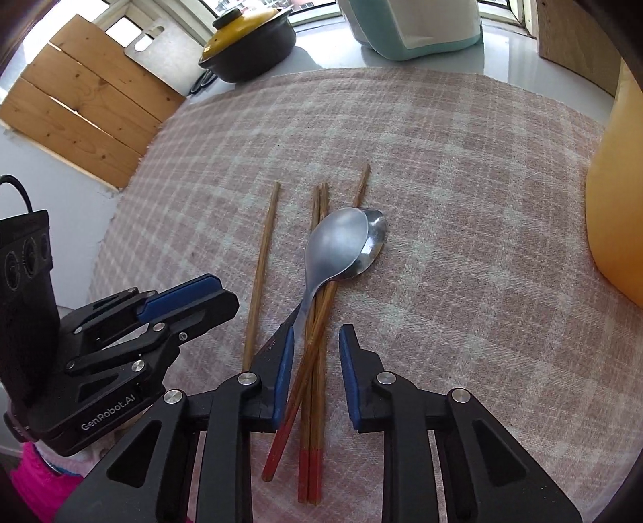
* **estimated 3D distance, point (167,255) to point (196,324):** 0.165 meters
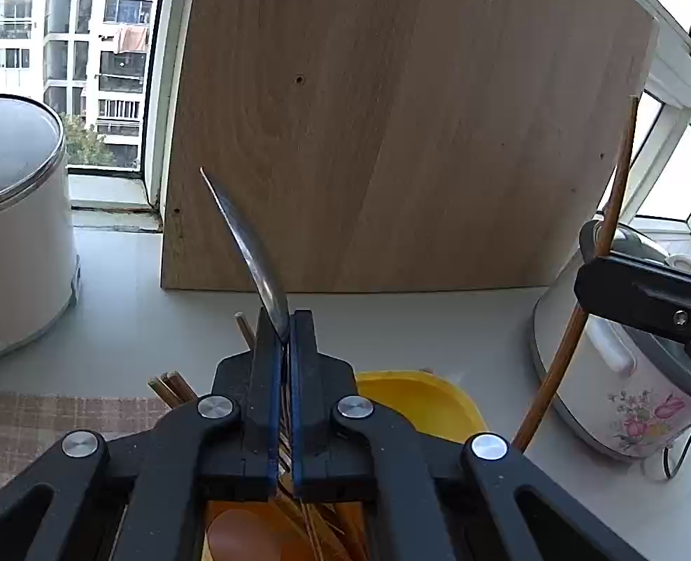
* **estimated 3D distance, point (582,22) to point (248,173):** 0.377 meters
